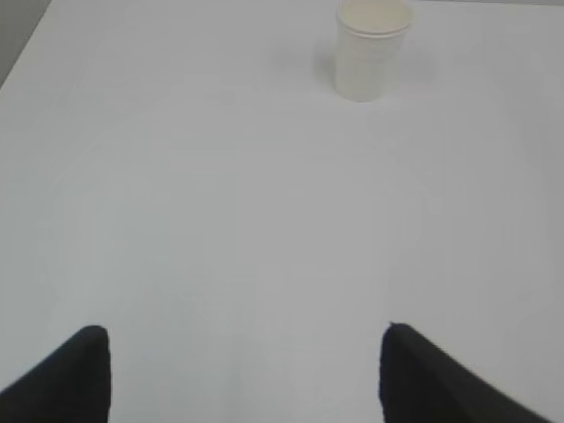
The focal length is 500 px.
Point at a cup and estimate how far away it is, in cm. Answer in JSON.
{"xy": [372, 48], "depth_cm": 49.1}
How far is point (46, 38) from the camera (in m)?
0.62
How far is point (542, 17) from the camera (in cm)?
63.3
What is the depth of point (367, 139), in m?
0.51
